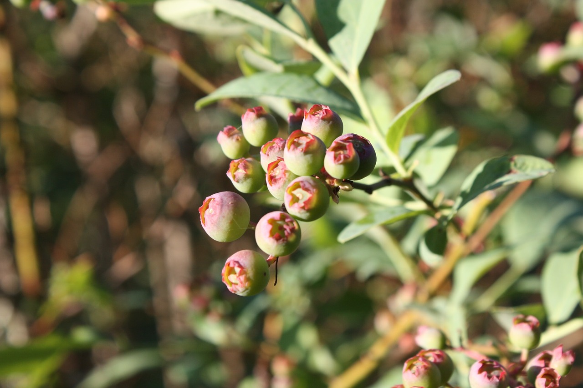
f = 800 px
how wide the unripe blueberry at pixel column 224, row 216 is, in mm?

10

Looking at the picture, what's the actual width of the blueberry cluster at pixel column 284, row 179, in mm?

26

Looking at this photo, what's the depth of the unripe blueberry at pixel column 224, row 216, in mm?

162

